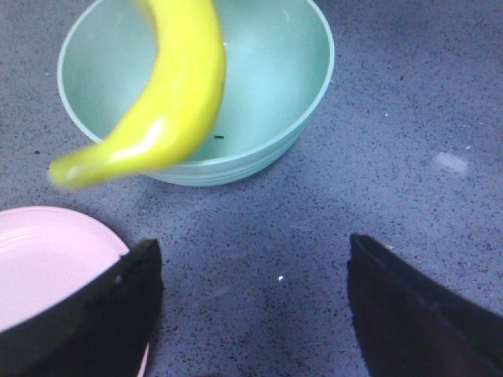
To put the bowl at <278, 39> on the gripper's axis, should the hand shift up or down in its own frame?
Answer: up
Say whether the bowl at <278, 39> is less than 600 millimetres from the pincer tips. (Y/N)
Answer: Y
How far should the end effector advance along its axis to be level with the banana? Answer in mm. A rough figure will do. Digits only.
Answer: 83
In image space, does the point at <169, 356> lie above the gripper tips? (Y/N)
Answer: N
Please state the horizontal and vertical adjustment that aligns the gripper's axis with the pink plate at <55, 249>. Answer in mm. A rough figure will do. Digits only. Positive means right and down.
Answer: [-147, 87]
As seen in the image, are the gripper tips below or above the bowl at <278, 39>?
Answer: below
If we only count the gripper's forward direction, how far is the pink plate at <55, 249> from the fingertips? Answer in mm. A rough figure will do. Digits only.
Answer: 162
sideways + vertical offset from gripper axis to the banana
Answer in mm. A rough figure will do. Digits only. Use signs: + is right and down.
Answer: [-37, -30]
